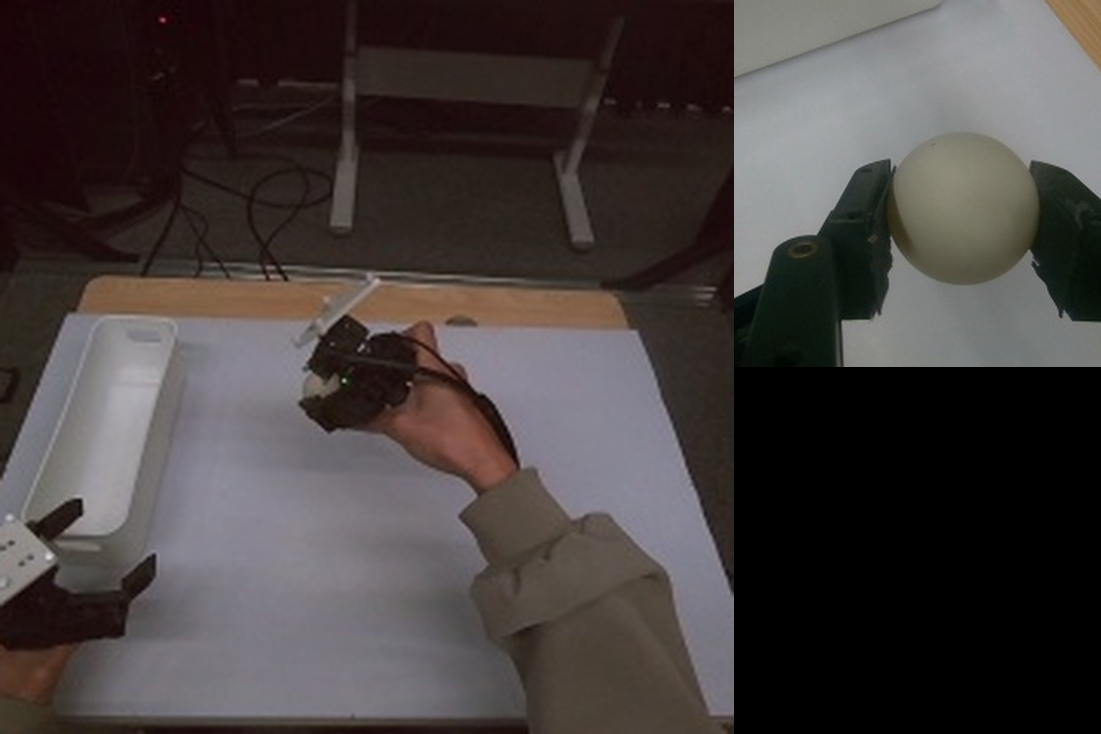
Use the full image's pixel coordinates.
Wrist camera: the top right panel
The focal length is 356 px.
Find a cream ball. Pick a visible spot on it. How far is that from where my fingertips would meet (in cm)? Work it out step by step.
Where the fingertips would meet: pixel (952, 191), depth ~ 11.2 cm
Cream ball: pixel (963, 209), depth ~ 8.3 cm
Forward = object depth - fingertip depth = 8.3 - 11.2 = -2.9 cm
Right of the fingertips ~ 0.0 cm
Down from the fingertips ~ 0.3 cm
Total distance = sqrt(forward**2 + right**2 + down**2) = sqrt((-2.9)**2 + 0.0**2 + 0.3**2) = 2.9 cm
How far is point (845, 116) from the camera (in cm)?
28.6
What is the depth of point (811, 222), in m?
0.256
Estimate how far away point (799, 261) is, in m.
0.066
